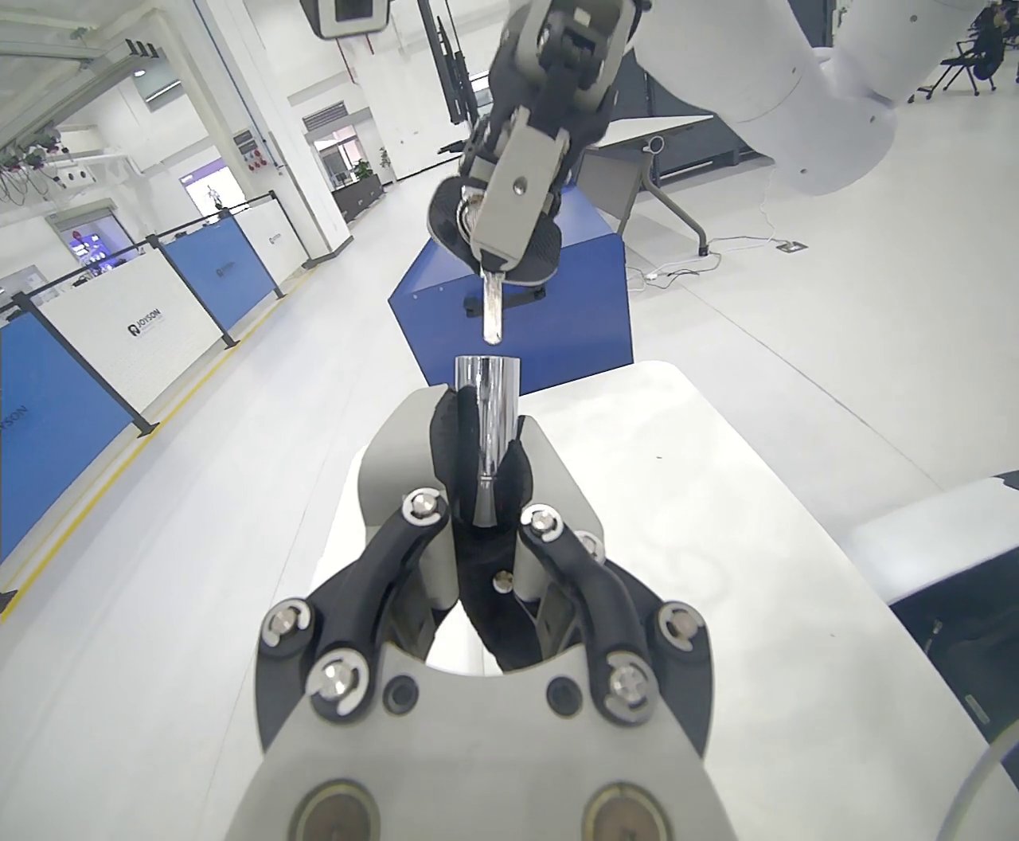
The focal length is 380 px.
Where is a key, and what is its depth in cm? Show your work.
Position in the image: (493, 279)
Edge pixels: (493, 272), (493, 344)
Span in pixels = 344 - 272 = 72 px
Physical span ≈ 2.8 cm
Depth = focal length · physical span / span in pixels = 380 · 2.8 / 72 = 14.8 cm
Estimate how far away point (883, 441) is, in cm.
107.4
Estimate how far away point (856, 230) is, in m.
2.027
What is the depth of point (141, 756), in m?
1.000
